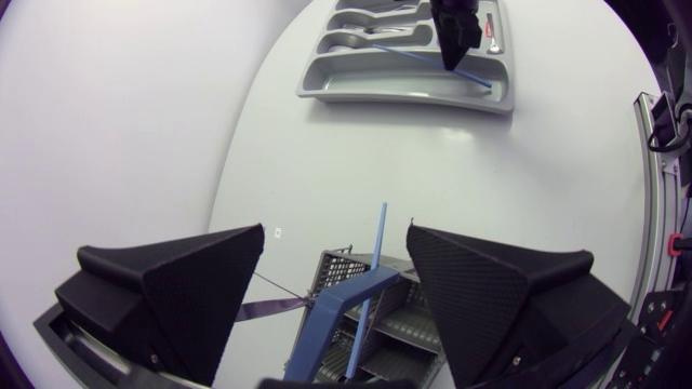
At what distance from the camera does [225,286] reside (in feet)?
0.231

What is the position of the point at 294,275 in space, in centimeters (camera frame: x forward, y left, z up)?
(39.6, 7.1, -17.1)

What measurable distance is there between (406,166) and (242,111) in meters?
0.486

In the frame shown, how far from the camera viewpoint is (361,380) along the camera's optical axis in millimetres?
196

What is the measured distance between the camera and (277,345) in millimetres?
374

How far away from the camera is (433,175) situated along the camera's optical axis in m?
0.315

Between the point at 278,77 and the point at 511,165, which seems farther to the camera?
the point at 278,77

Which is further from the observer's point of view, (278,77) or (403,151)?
(278,77)

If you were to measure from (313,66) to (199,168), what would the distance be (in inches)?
15.23

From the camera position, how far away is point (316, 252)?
38.5 cm

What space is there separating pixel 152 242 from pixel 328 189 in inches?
18.20

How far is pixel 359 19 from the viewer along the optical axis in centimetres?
43.9

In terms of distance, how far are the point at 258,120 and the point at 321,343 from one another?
1.767 feet

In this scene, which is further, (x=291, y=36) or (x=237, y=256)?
(x=291, y=36)

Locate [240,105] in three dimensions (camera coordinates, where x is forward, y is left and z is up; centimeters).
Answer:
(64.5, 27.3, 20.3)

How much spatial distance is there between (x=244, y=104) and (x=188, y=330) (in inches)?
26.30

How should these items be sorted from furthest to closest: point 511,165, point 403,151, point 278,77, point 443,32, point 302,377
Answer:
point 278,77, point 403,151, point 511,165, point 443,32, point 302,377

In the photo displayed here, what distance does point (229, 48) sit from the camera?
1.905 feet

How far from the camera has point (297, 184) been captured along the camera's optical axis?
44.3 centimetres

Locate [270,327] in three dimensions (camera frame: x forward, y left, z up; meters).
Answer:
(0.393, 0.124, -0.291)

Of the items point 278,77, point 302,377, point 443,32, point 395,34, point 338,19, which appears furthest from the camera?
point 278,77

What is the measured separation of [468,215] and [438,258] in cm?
24.0

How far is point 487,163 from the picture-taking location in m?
0.277
